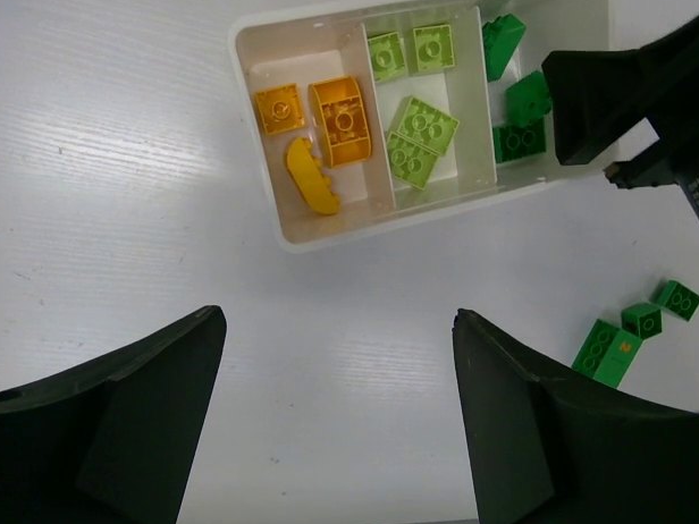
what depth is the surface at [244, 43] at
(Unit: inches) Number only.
10.8
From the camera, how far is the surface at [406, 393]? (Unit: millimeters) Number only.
447
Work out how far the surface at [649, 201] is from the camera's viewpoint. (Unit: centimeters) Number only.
47.2
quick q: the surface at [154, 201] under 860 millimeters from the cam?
Yes
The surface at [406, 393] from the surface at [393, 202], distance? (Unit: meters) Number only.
0.213
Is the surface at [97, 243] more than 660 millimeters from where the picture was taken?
No
